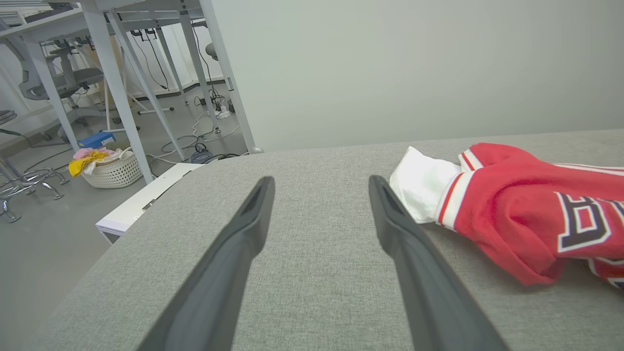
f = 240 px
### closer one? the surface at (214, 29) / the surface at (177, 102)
The surface at (214, 29).

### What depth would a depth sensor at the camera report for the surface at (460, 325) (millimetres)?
About 49 millimetres.

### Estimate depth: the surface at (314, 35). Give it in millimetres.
About 533 millimetres.

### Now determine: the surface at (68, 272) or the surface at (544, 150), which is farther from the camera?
The surface at (68, 272).

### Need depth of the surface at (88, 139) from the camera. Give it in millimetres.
About 1247 millimetres.

